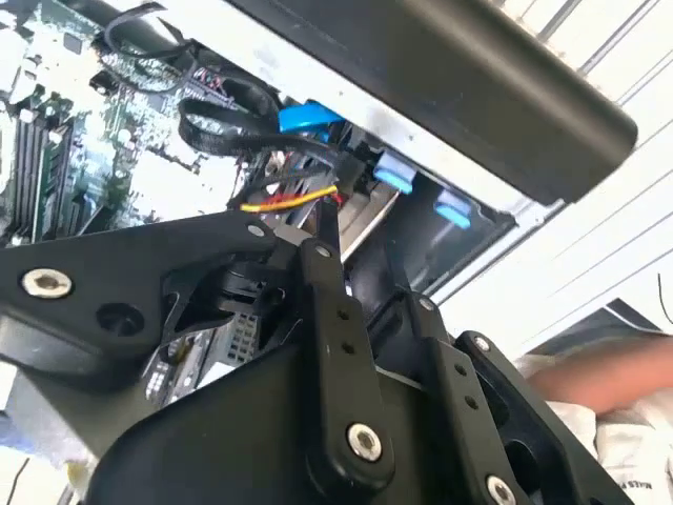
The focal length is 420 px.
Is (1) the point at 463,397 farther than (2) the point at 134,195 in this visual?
No

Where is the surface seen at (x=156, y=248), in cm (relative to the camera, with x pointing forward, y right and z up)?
(8.5, -3.7, 0.1)

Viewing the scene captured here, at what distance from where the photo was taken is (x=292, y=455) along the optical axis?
0.06m

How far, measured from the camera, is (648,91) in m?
0.29

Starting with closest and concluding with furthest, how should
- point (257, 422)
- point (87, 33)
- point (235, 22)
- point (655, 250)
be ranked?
point (257, 422) < point (235, 22) < point (87, 33) < point (655, 250)

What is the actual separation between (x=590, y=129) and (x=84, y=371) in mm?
160

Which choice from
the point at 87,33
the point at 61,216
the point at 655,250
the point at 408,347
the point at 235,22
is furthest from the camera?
the point at 655,250

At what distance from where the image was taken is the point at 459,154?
0.15m

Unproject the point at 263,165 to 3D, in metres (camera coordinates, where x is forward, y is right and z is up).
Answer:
(0.297, -0.052, 0.062)

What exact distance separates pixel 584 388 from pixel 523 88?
0.79m

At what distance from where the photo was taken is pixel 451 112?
0.452 ft

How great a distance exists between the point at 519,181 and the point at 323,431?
127mm

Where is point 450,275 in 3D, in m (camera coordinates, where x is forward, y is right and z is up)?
(0.196, 0.054, -0.011)

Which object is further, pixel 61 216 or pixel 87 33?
pixel 61 216

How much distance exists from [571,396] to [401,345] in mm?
803

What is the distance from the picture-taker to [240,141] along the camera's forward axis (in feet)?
0.47

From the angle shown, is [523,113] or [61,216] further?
[61,216]

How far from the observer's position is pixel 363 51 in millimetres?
127

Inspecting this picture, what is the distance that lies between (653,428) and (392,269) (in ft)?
2.83

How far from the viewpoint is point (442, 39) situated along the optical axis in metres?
0.12

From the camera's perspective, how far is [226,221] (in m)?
0.11

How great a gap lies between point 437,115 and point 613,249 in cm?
35.0

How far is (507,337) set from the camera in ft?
1.63
